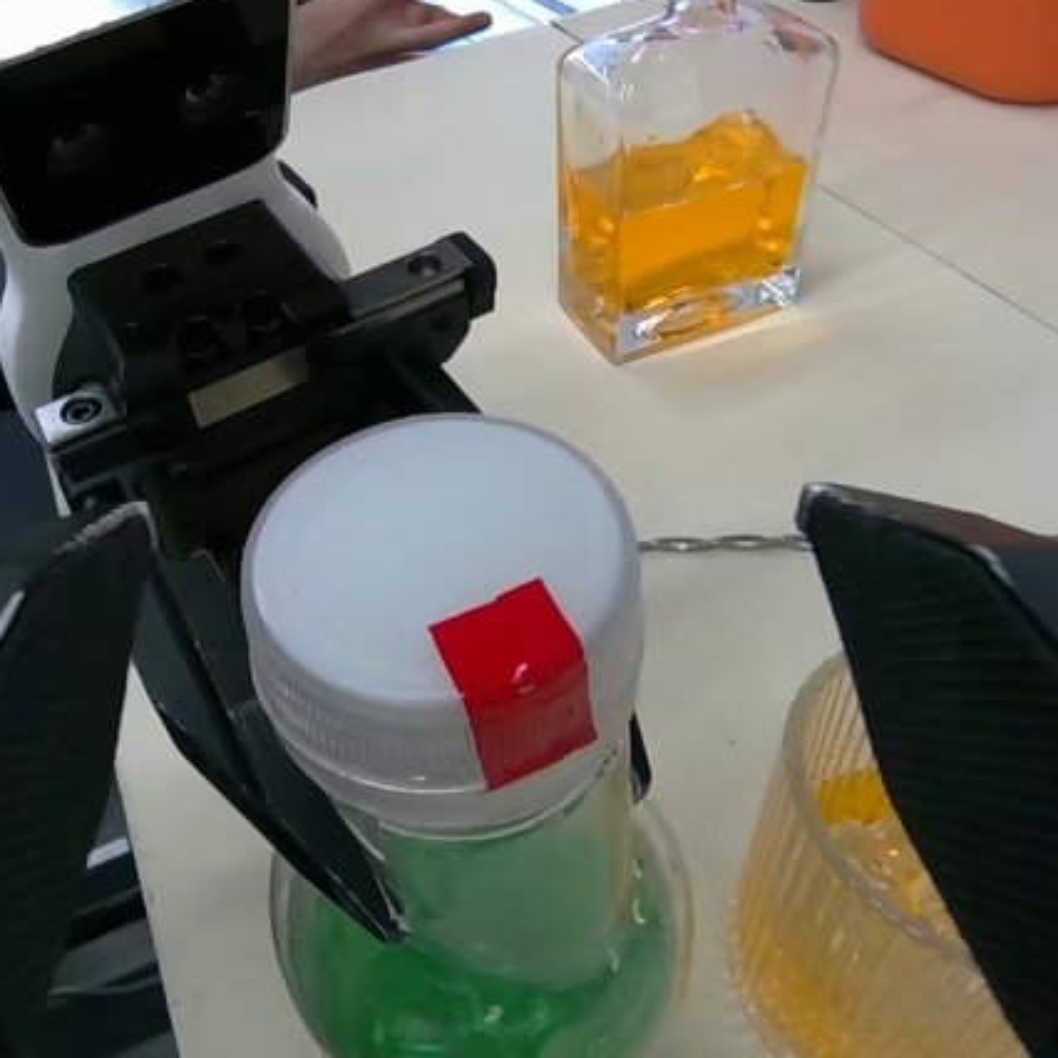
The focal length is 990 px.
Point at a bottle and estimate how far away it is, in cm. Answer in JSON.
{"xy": [691, 115], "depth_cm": 35.3}
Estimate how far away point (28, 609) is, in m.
0.073
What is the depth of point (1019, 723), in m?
0.069
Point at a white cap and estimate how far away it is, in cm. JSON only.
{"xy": [430, 517], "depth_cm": 9.0}
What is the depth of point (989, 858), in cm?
7.3
